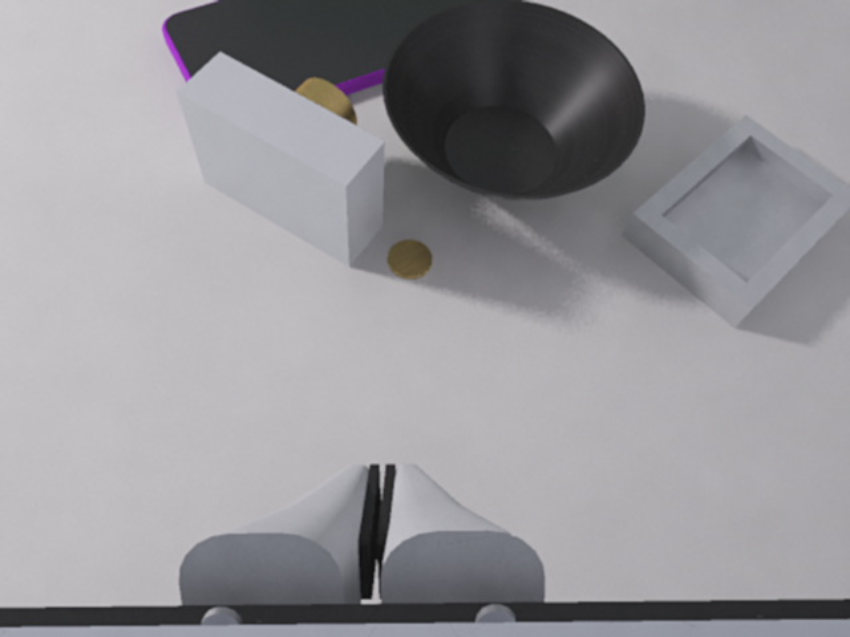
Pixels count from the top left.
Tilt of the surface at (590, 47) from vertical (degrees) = 33
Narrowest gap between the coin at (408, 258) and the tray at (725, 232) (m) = 0.083
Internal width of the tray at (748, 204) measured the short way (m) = 0.043
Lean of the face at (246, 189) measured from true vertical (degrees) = 0
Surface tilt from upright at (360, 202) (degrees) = 0
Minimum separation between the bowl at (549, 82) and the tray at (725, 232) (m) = 0.024
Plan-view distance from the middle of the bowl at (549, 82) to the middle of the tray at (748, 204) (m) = 0.107
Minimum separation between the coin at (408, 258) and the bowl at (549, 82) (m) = 0.028
